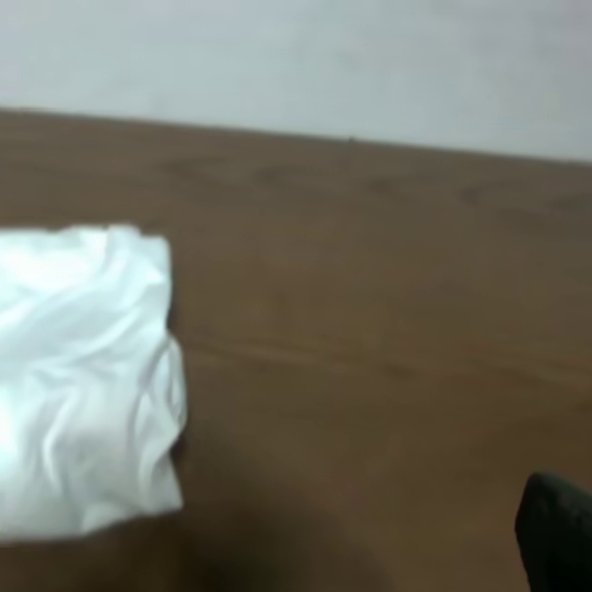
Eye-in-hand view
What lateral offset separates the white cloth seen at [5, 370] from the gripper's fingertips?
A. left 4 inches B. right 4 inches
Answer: A
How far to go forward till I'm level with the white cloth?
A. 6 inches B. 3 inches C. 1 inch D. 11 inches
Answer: A
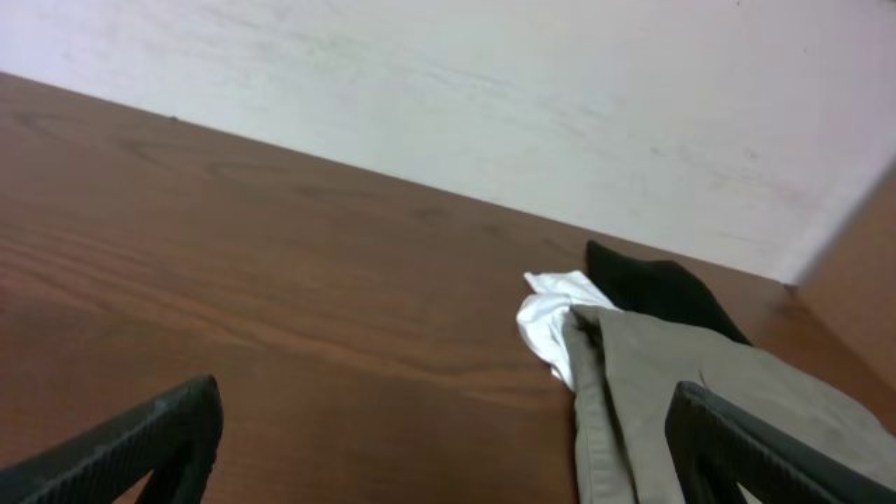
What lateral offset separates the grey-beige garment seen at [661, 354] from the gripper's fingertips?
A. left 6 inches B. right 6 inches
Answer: B
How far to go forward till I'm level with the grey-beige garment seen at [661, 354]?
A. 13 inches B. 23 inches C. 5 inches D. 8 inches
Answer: D
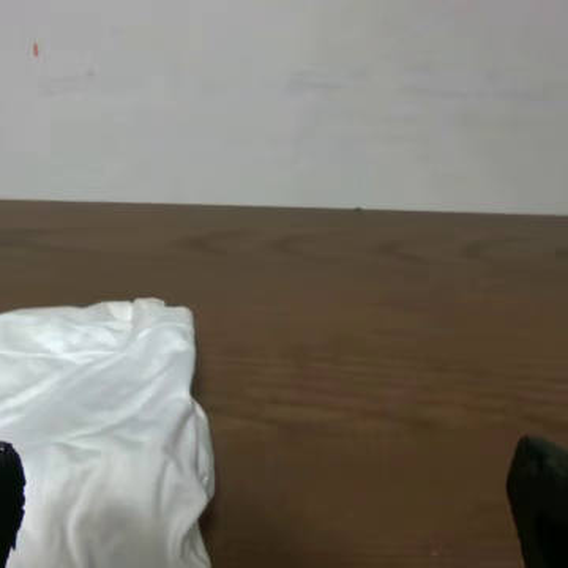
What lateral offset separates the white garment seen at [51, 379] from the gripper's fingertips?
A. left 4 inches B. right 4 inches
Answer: A
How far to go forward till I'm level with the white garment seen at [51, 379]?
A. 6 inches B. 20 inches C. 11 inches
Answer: A
